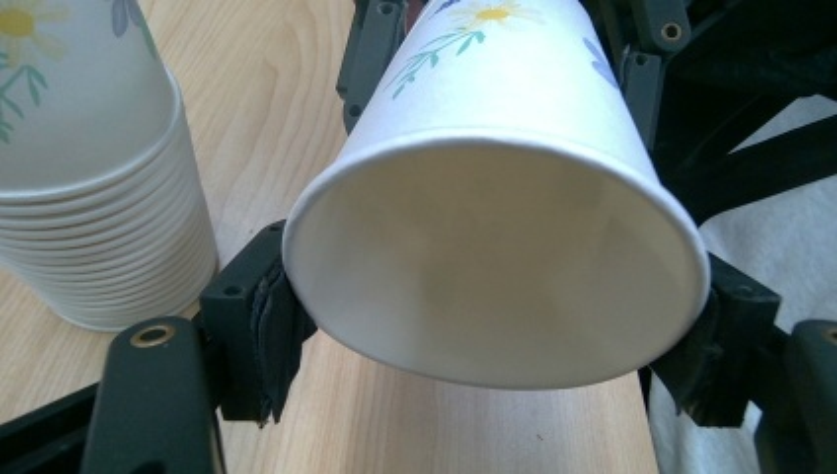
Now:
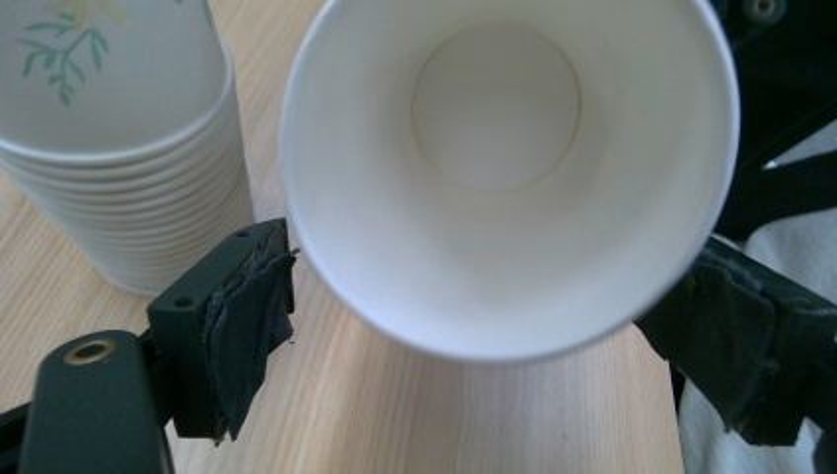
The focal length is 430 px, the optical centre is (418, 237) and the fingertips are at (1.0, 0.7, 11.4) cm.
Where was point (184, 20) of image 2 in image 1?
[126, 52]
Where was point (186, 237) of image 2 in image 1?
[143, 268]
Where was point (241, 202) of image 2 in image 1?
[200, 230]
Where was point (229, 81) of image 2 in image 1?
[178, 108]
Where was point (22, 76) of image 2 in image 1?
out of view
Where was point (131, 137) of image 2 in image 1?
[77, 170]
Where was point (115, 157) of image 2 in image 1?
[61, 191]
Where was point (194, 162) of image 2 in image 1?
[146, 191]
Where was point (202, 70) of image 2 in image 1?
[148, 99]
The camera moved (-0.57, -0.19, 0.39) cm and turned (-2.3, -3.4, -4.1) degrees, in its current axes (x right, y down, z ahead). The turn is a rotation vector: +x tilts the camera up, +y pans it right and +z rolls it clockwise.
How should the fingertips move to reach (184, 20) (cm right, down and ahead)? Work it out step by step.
Match in image 1: (126, 52)
Lens distortion: small
With the camera's turn undone = (126, 52) rotated by (2.3, 3.4, 4.1) degrees = (171, 19)
Disparity in x = 171 - 184 = -13 px
Pixels from centre = 171 - 418 = -247 px
Depth = (focal length * move right - pixels from centre * move ahead) / disparity = (430 * (-0.57) - (-247) * 0.39) / (-13) = (-245.1 - (-96.33)) / (-13) = -148.77 / (-13) = 11.4 cm
Right of the camera = (x - centre x) * depth / focal length = (184 - 418) * 11.4 / 430 = -6.2 cm
Down from the camera = (y - centre y) * depth / focal length = (20 - 237) * 11.4 / 430 = -5.8 cm
From the fingertips = (right, down, depth) - fingertips = (-6.2, -5.8, 11.4) - (1.0, 0.7, 11.4) = (-7.2, -6.5, 0.0) cm
Is that point where the fingertips would close? no
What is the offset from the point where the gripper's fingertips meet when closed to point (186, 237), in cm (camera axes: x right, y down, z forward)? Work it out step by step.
Match in image 1: (143, 268)
Lens distortion: small
With the camera's turn undone = (143, 268) rotated by (2.3, 3.4, 4.1) degrees = (177, 232)
Disparity in x = 177 - 186 = -9 px, too small to triangulate
Depth: about 16.0 cm
Right of the camera = (x - centre x) * depth / focal length = (186 - 418) * 16.0 / 430 = -8.6 cm
Down from the camera = (y - centre y) * depth / focal length = (237 - 237) * 16.0 / 430 = 0.0 cm
From the fingertips = (right, down, depth) - fingertips = (-8.6, 0.0, 16.0) - (1.0, 0.7, 11.4) = (-9.6, -0.7, 4.6) cm
Is that point where the fingertips would close? no
